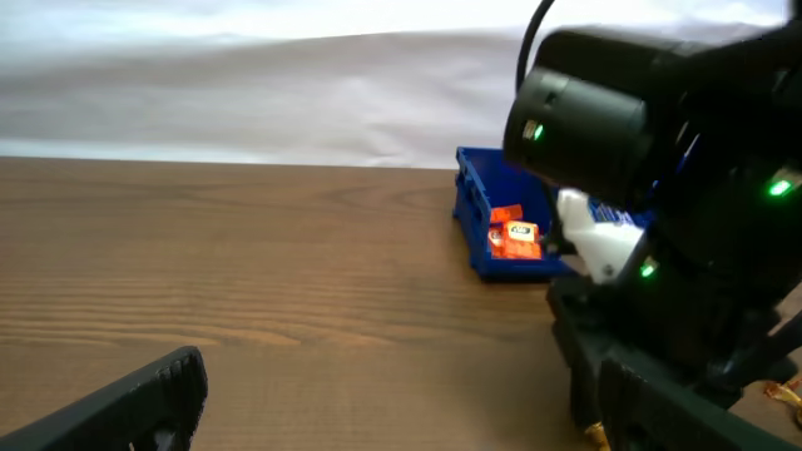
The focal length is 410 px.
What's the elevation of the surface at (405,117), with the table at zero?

81 mm

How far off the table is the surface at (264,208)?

0 mm

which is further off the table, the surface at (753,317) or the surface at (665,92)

The surface at (665,92)

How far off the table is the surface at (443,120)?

80 mm

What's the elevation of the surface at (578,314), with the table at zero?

109 mm

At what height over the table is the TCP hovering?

170 mm

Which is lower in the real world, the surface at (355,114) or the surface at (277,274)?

The surface at (277,274)

